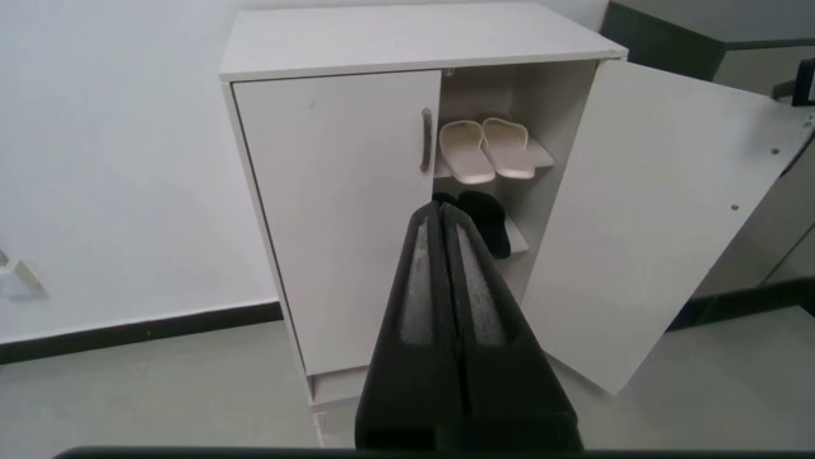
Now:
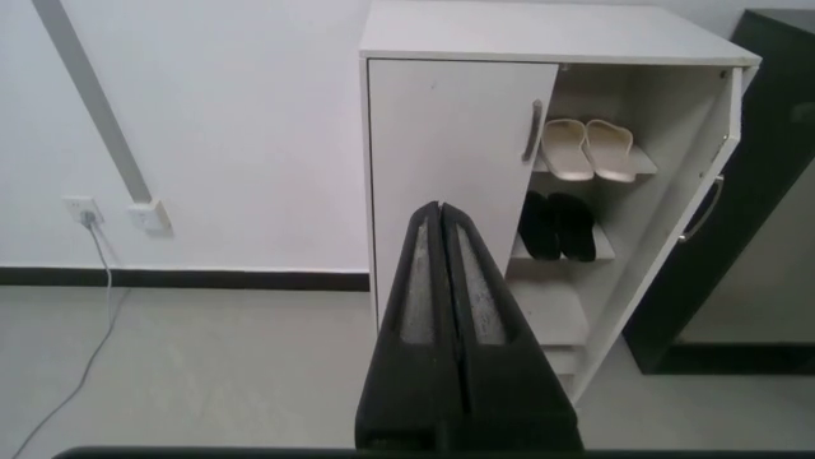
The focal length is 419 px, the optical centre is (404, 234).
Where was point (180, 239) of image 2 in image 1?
[55, 299]
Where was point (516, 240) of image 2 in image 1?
hidden
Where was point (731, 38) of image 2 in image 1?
[600, 30]
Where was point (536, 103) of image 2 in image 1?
[425, 112]
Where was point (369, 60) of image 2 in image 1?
[233, 84]
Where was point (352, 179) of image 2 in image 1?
[251, 205]
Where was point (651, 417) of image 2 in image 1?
[583, 393]
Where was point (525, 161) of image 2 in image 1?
[424, 171]
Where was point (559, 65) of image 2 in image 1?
[442, 71]
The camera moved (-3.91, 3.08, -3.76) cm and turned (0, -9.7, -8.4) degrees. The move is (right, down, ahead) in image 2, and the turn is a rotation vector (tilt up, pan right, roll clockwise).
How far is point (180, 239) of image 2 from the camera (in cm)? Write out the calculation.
Match in image 1: (55, 299)
Lens distortion: small
Corrected for the turn = (55, 299) rotated by (0, 9.7, 8.4) degrees = (156, 251)
Parallax in x = 156 - 180 = -24 px
Pixels from centre = 156 - 404 = -248 px
Depth = (focal length · move right - pixels from centre · move ahead) / parallax = (419 · (-3.91) - (-248) · (-3.76)) / (-24) = (-1638.29 - 932.48) / (-24) = -2570.77 / (-24) = 107.1 cm
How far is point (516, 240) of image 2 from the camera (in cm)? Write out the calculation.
Match in image 1: hidden, so can't triangulate
Depth by eye ≈ 86.6 cm
